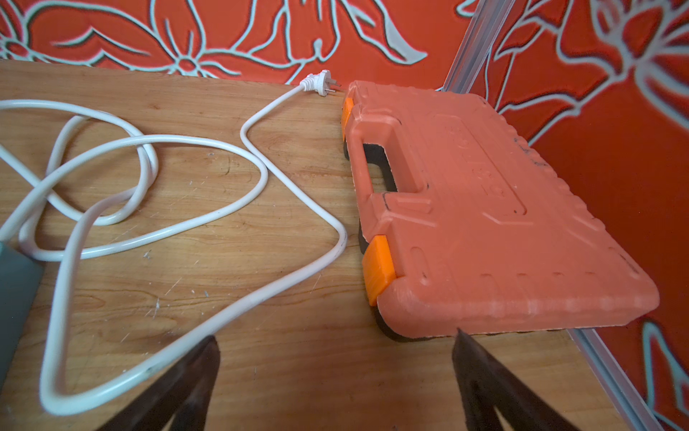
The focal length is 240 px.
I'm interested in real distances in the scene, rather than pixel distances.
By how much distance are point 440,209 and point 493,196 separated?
0.054 meters

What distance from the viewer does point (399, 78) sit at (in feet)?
1.560

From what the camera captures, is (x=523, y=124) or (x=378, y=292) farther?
(x=523, y=124)

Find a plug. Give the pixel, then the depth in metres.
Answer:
(316, 83), 0.368 metres

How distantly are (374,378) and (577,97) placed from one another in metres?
0.327

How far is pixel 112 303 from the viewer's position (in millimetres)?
162

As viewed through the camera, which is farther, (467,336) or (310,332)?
(310,332)

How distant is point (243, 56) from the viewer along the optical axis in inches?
16.23

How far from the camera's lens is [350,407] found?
144 millimetres

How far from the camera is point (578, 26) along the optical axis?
0.833 feet

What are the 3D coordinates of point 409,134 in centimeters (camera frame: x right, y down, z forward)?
(7.0, -6.8, 23.5)

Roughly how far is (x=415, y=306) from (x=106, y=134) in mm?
346

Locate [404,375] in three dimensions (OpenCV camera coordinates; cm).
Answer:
(4.4, 10.1, 15.8)

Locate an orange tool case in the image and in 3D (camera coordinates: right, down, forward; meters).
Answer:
[485,208], at (0.113, -0.001, 0.184)

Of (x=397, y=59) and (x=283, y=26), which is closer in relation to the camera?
(x=283, y=26)

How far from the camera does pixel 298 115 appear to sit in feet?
1.111

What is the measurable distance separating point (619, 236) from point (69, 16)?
716 millimetres

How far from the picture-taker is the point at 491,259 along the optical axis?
15.7cm

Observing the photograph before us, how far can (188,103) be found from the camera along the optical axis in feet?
1.065
